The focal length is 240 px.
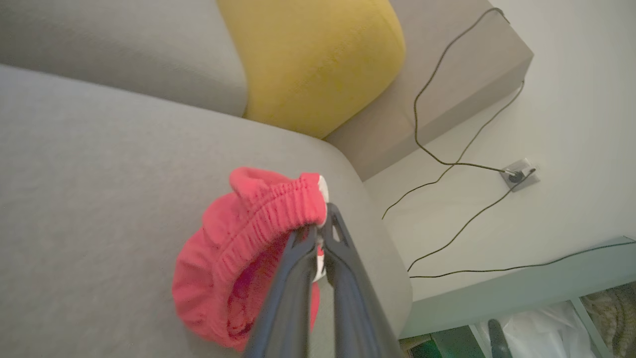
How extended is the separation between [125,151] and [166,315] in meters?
0.170

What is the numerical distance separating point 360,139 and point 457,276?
0.580 meters

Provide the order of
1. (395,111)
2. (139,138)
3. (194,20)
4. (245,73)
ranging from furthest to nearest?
(395,111)
(245,73)
(194,20)
(139,138)

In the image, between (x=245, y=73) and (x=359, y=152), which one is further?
(x=359, y=152)

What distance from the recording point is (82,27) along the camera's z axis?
1.059ft

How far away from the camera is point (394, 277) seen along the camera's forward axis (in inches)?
22.60

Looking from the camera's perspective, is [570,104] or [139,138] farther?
[570,104]

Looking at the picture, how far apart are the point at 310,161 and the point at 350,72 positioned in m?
0.242

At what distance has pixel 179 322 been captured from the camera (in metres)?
0.202

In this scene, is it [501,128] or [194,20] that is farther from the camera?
[501,128]

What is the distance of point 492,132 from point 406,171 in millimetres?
299

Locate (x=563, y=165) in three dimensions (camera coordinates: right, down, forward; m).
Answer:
(0.718, -0.071, 0.684)

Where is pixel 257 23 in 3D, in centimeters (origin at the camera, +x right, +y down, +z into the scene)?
(-15.5, -42.3, 60.7)

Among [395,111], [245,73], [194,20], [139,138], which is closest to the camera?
[139,138]

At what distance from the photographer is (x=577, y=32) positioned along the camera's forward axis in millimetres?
660

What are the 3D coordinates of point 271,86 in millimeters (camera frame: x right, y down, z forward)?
(-117, -255, 597)

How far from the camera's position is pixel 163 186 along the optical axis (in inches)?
10.07

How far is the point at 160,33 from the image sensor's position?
1.390 feet

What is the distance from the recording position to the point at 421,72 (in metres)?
0.693

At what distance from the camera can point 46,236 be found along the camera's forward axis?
0.549 ft

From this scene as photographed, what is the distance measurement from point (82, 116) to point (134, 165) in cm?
7.1

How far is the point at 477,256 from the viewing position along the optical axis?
802 mm

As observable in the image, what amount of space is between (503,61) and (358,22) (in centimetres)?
38.5
